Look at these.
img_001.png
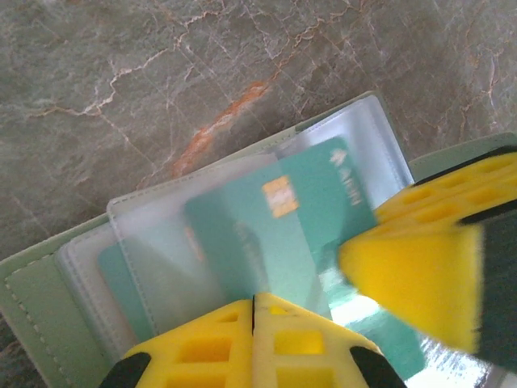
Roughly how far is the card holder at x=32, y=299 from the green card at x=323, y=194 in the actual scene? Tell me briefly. Close to 8.4 cm.
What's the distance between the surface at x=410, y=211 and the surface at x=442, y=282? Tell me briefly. That's roughly 2.8 cm.
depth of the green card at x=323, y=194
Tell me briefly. Close to 10.2 cm.
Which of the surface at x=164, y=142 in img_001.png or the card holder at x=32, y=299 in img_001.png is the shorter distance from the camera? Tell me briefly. The card holder at x=32, y=299 in img_001.png sits closer.
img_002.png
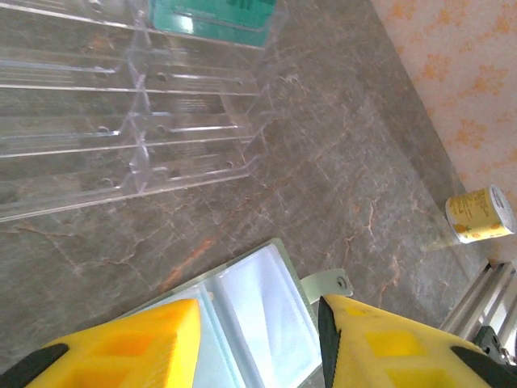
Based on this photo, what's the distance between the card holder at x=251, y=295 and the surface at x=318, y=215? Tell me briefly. Roughly 12.1 cm.
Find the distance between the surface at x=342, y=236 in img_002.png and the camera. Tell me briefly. Somewhere near 32.0 cm.
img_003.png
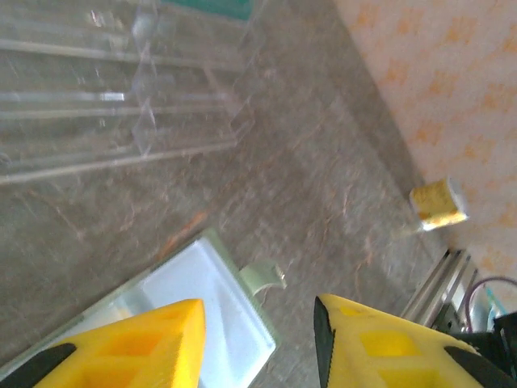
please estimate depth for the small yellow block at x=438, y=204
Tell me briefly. That's 49.5 cm.
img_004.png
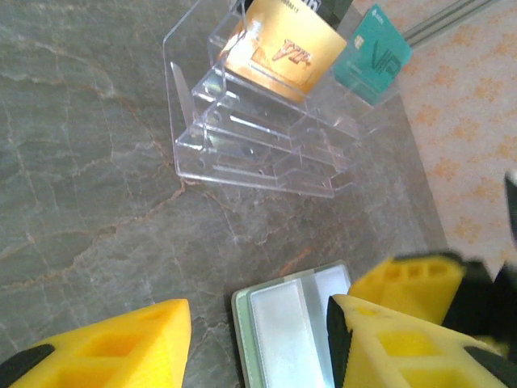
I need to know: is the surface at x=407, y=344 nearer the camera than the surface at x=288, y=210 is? yes
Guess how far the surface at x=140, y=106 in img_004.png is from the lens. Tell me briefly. I'd say 19.5 cm.
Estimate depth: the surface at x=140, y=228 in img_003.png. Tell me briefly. That's 20.7 cm.
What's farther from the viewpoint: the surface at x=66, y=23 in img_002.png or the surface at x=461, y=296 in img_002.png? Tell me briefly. The more distant is the surface at x=461, y=296 in img_002.png.
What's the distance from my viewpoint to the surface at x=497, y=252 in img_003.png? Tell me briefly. Looks like 59.4 cm.
